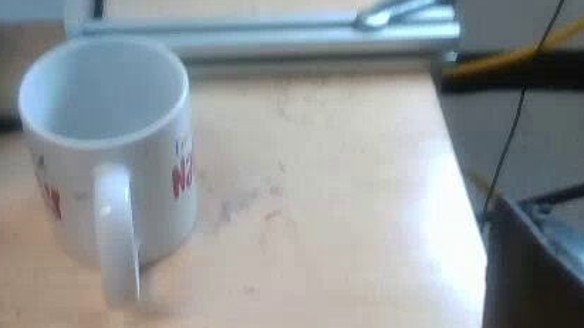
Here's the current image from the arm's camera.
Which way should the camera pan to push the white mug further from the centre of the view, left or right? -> right
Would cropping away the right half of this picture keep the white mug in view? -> yes
